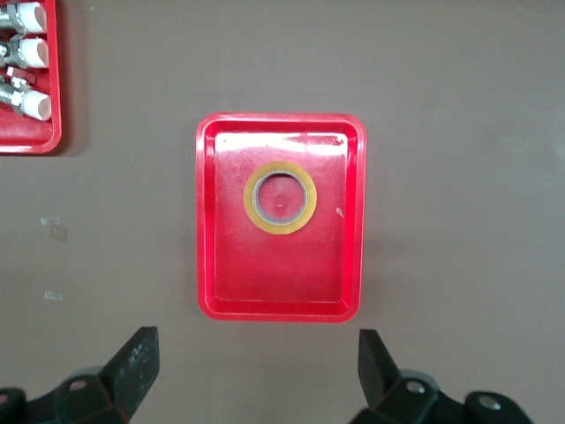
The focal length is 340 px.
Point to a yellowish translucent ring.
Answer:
[280,199]

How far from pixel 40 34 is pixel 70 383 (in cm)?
63.1

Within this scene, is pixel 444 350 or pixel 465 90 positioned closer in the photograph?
pixel 465 90

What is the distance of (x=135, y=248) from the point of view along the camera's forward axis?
1.913 ft

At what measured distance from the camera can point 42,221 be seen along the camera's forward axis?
58.2 centimetres

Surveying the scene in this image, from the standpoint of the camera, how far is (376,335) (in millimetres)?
138

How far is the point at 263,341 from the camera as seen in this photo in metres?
0.59

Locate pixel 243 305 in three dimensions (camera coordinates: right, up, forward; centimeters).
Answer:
(-7.0, -15.5, 57.9)

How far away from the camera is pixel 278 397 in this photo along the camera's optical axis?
603mm

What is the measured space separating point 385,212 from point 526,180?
0.24 meters

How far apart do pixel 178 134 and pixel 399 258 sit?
16.61 inches

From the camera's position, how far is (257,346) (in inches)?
23.42

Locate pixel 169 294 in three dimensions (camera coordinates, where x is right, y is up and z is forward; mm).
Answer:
(-199, -140, 590)

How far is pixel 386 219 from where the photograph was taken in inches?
22.39

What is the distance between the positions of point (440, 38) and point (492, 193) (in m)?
0.26

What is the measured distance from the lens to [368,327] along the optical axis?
0.59m
